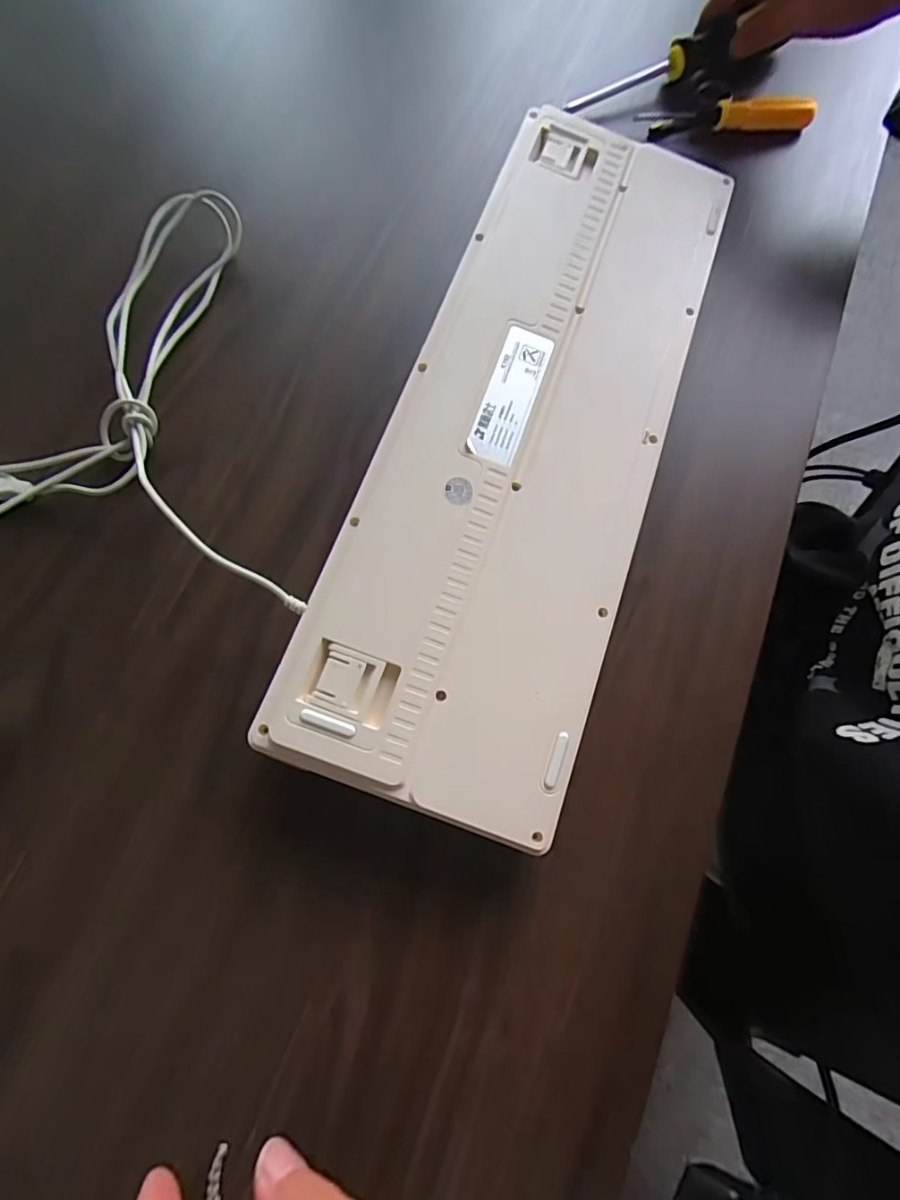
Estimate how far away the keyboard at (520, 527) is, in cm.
28.8
